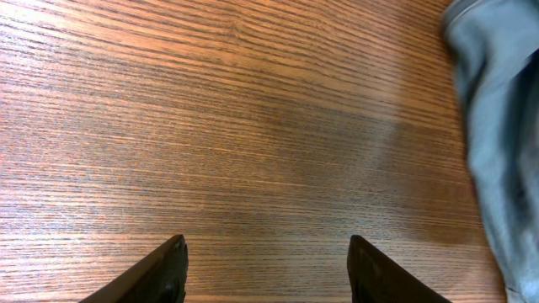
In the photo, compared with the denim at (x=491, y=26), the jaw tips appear lower.
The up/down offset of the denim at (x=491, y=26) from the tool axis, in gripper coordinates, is 0.069 metres up.
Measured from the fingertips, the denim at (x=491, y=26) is 0.177 metres away.
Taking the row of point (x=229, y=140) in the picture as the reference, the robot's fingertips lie below it.
